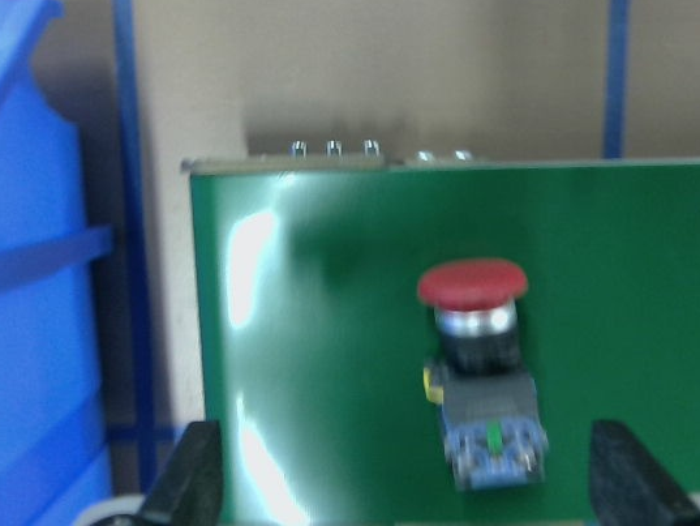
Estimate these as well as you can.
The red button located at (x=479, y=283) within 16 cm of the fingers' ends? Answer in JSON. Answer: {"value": true}
